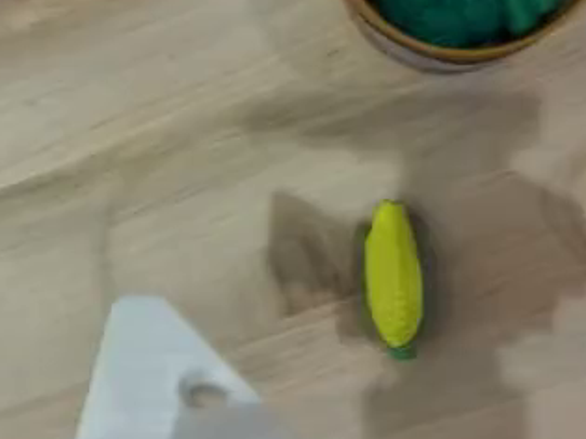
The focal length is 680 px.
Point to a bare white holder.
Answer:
(159, 432)

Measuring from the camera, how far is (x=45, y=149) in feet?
1.508

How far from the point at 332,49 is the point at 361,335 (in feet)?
0.610

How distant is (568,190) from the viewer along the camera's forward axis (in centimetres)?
42.1

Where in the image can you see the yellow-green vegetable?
(395, 274)

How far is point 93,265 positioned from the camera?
0.449 meters

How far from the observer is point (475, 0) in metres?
0.374

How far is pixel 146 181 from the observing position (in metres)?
0.450

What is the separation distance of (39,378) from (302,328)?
178 mm

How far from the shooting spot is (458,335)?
0.420 m

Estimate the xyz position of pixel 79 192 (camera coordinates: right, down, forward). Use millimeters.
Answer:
(-143, -18, 454)

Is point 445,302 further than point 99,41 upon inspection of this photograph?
No

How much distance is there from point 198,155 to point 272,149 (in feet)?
0.162

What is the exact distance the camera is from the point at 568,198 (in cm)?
42.0

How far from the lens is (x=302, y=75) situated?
445 mm

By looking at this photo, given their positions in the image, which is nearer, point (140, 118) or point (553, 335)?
point (553, 335)

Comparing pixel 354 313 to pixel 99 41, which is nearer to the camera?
pixel 354 313

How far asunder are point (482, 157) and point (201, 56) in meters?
0.194

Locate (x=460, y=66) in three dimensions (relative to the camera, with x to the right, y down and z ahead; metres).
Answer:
(0.097, -0.089, 0.397)
